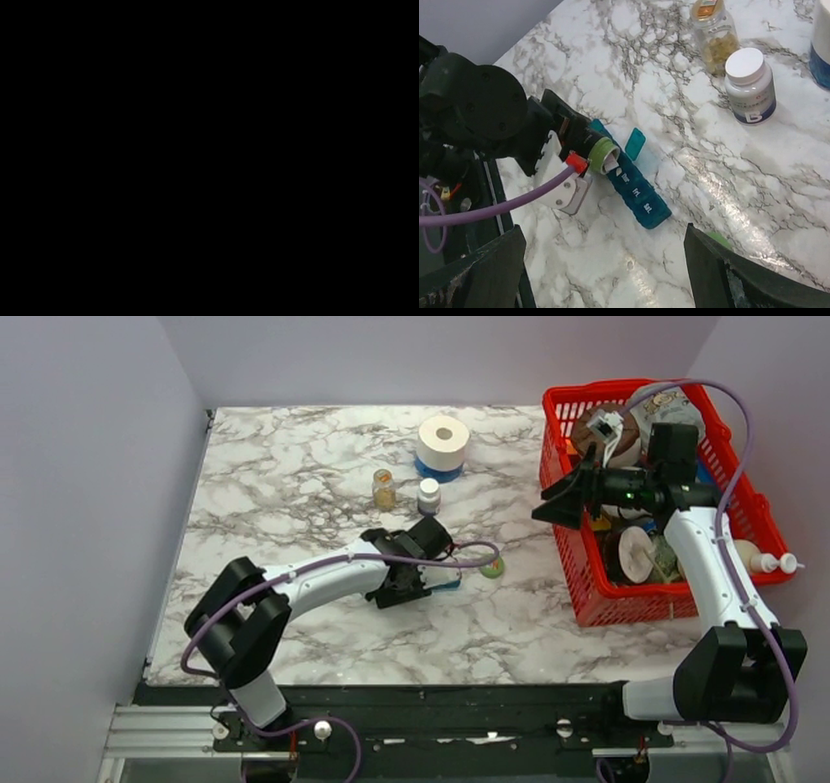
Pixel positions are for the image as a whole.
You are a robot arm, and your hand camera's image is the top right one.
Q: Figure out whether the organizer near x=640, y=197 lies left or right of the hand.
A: Should be right.
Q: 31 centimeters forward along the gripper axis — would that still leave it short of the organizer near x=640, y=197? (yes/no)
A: No
